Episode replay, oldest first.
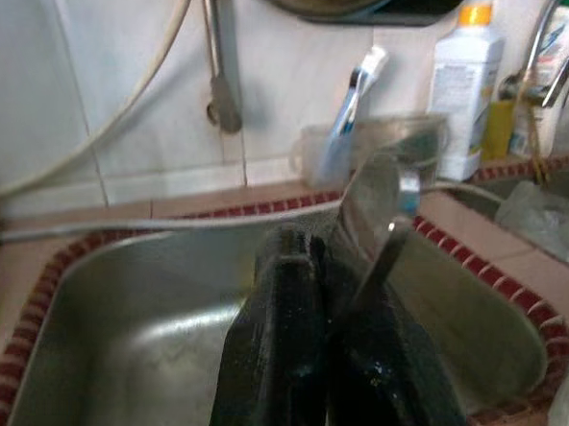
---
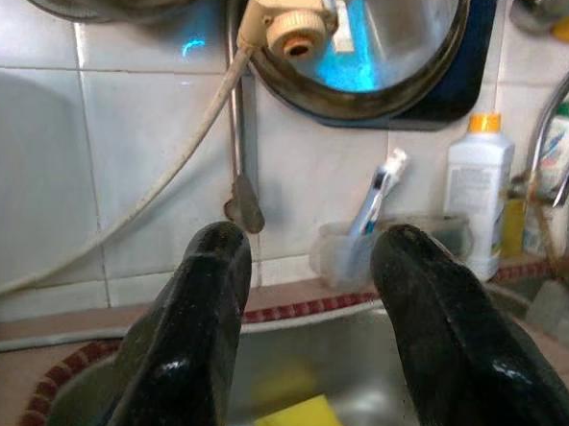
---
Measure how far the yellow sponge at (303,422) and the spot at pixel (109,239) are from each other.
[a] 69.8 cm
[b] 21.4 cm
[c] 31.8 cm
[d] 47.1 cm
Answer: [c] 31.8 cm
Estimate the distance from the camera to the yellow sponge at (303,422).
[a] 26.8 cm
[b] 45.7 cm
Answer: [b] 45.7 cm
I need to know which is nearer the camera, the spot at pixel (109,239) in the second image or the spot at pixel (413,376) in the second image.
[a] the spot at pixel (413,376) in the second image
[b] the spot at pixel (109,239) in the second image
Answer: [a] the spot at pixel (413,376) in the second image
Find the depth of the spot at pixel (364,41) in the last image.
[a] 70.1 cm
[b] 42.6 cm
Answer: [b] 42.6 cm
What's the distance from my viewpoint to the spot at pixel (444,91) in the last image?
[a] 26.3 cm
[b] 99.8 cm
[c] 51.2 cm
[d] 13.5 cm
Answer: [c] 51.2 cm
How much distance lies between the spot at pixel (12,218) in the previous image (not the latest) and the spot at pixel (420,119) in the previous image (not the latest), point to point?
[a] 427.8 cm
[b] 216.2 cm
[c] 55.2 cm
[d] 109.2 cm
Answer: [c] 55.2 cm
